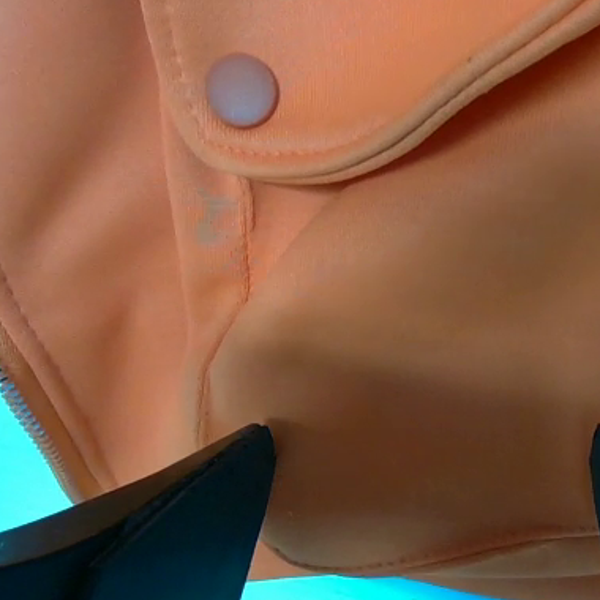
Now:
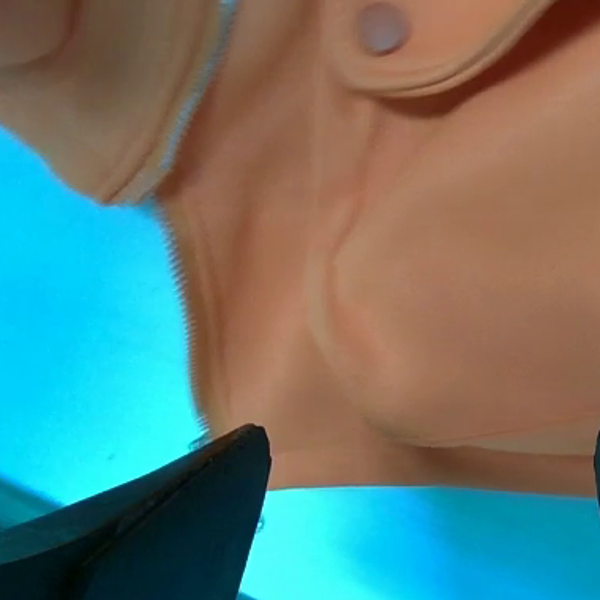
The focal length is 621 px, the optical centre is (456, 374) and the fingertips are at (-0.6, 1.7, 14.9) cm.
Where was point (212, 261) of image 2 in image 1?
[58, 373]
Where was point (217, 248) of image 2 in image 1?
[61, 358]
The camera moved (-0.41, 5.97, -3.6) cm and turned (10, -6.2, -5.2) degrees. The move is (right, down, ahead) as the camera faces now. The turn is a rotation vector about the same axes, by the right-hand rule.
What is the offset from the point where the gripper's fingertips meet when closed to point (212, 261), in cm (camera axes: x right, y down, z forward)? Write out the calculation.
In image 1: (58, 373)
Lens distortion: small
Without the rotation = (58, 373) rotated by (-10, 6.2, 5.2) degrees = (141, 448)
Disparity in y = 448 − 261 = 187 px
Pixels from centre = 448 − 374 = 74 px
Depth = (focal length × move down − pixels from centre × move ahead) / disparity = (621 × 5.97 − 74 × (-3.6)) / 187 = (3707.37 − (-266.4)) / 187 = 3973.77 / 187 = 21.3 cm
Right of the camera = (x − centre x) × depth / focal length = (212 − 456) × 21.3 / 621 = -8.4 cm
Down from the camera = (y − centre y) × depth / focal length = (261 − 374) × 21.3 / 621 = -3.9 cm
Offset = (right, down, depth) − fingertips = (-8.4, -3.9, 21.3) − (-0.6, 1.7, 14.9) = (-7.8, -5.6, 6.4) cm
Is that point where the fingertips would close? no
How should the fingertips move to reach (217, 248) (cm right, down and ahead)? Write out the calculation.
In image 1: (61, 358)
Lens distortion: small
Without the rotation = (61, 358) rotated by (-10, 6.2, 5.2) degrees = (146, 434)
Disparity in y = 434 − 248 = 186 px
Pixels from centre = 434 − 374 = 60 px
Depth = (focal length × move down − pixels from centre × move ahead) / disparity = (621 × 5.97 − 60 × (-3.6)) / 186 = (3707.37 − (-216)) / 186 = 3923.37 / 186 = 21.1 cm
Right of the camera = (x − centre x) × depth / focal length = (217 − 456) × 21.1 / 621 = -8.1 cm
Down from the camera = (y − centre y) × depth / focal length = (248 − 374) × 21.1 / 621 = -4.3 cm
Offset = (right, down, depth) − fingertips = (-8.1, -4.3, 21.1) − (-0.6, 1.7, 14.9) = (-7.5, -6.0, 6.2) cm
Is that point where the fingertips would close? no
